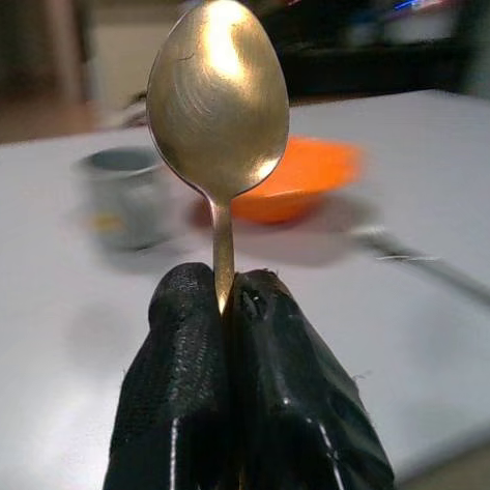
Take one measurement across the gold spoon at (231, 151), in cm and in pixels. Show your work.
True size ≈ 3.5 cm
Edges: (175, 173), (288, 130)
Size in the image = √((288 - 175)² + (173 - 130)²) = 121 px
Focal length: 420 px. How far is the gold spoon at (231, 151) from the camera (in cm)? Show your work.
Distance from the camera = focal length · true size / size in the image = 420 · 3.5 / 121 = 12.1 cm
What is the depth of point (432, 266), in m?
0.376
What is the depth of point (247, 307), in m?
0.078
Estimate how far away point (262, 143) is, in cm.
12.0
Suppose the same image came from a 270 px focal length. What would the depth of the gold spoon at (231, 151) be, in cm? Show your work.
Distance from the camera = focal length · true size / size in the image = 270 · 3.5 / 121 = 7.8 cm
